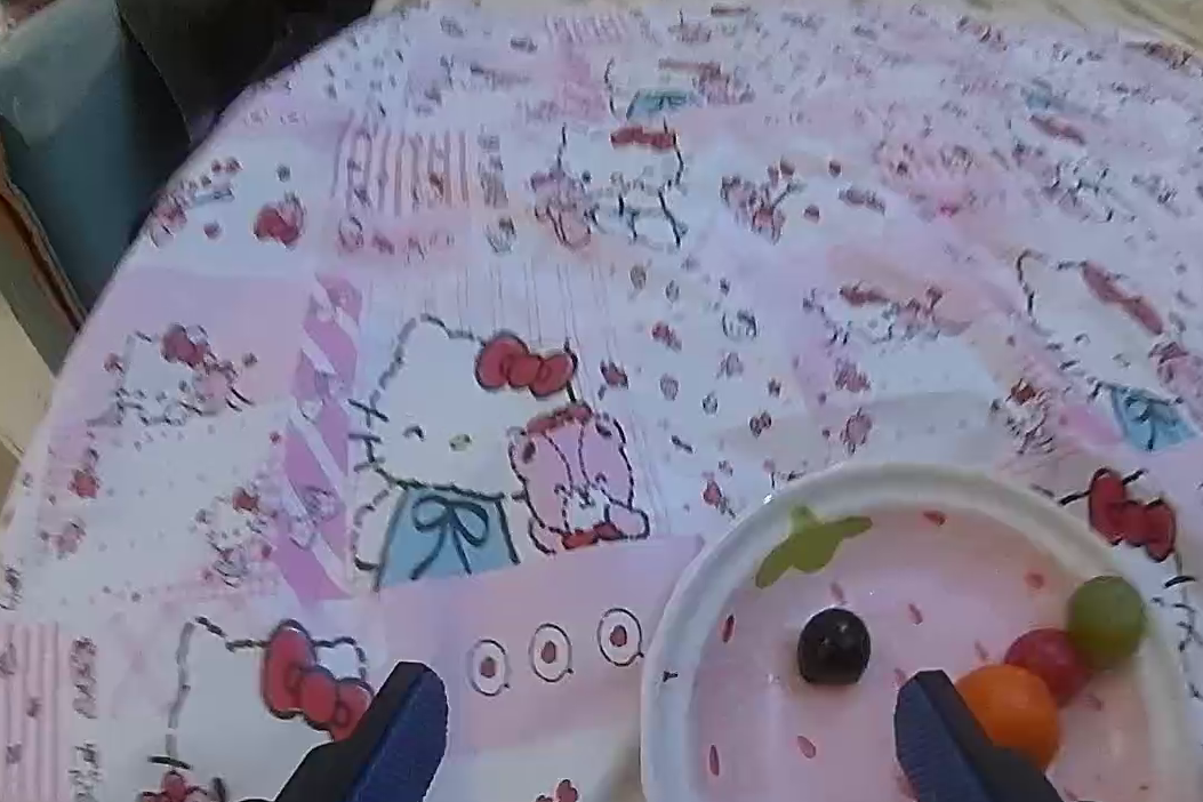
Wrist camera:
width of the dark grape - 2.5 cm.
nearer item, the dark grape vs the pink cartoon-cat sheet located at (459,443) - The dark grape.
